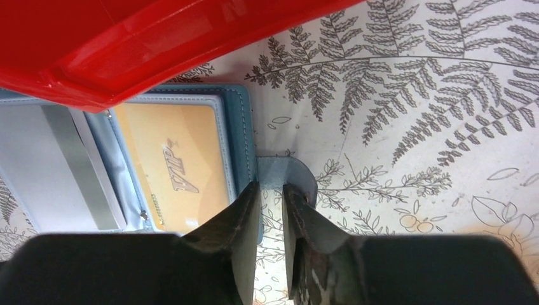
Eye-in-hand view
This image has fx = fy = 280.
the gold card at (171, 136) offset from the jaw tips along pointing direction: 13 mm
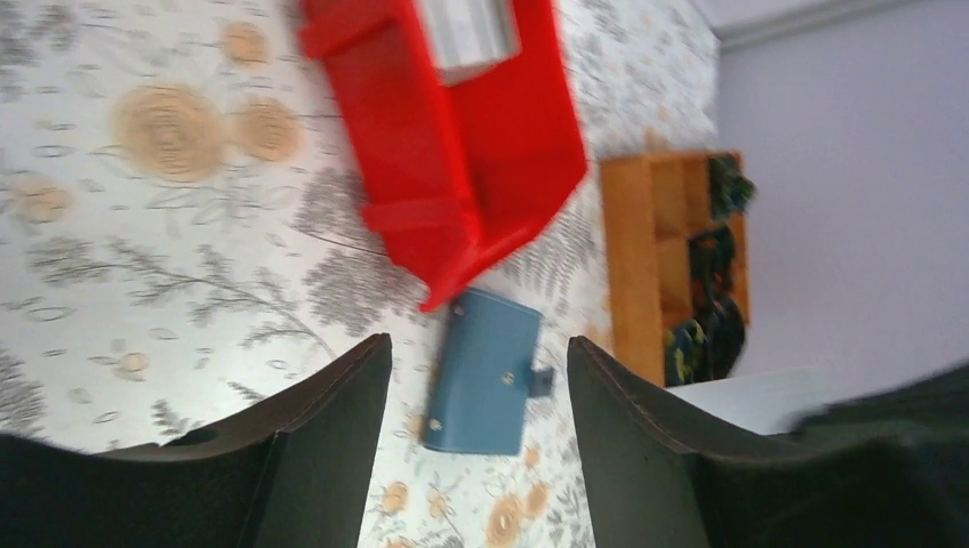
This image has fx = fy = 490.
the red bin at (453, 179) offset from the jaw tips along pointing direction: 89 mm
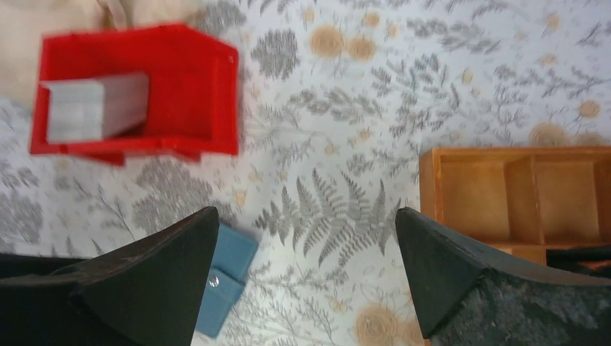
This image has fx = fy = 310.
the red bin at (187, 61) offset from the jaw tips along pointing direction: 231 mm
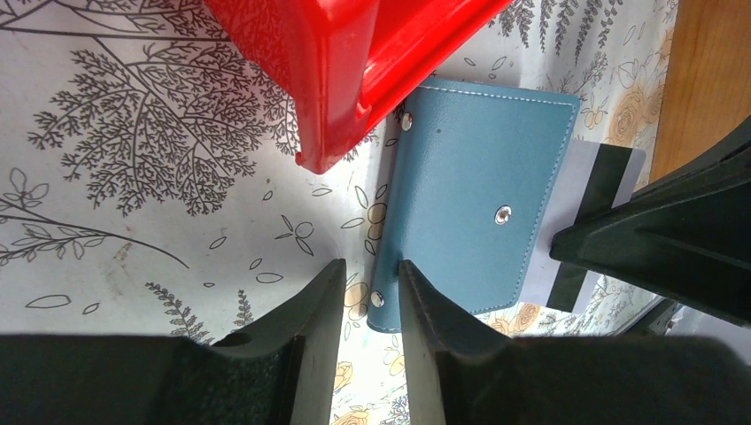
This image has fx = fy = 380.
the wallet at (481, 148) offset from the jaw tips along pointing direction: 31 mm
